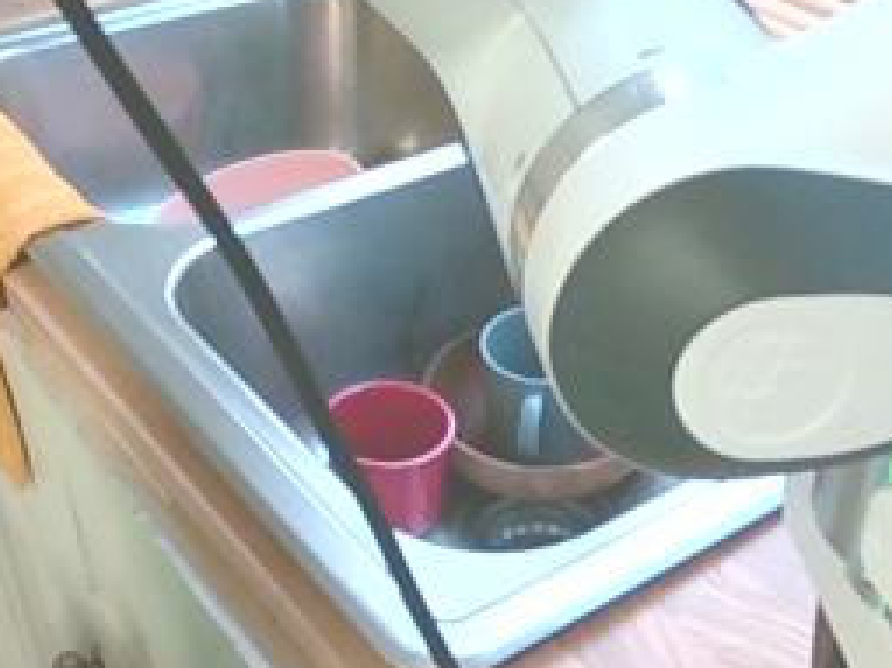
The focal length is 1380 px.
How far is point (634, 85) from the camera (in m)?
0.327
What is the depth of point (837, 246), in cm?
29.0
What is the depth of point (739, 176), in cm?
29.2
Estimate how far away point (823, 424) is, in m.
0.313
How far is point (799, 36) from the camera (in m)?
0.317
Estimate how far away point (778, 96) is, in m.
0.304
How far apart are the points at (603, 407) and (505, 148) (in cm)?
8.6
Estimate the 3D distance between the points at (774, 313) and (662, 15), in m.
0.104
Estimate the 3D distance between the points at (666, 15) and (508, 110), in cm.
4.8
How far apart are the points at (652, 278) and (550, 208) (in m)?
0.038
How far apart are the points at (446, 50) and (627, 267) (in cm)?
12.2
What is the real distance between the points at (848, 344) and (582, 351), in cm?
5.8
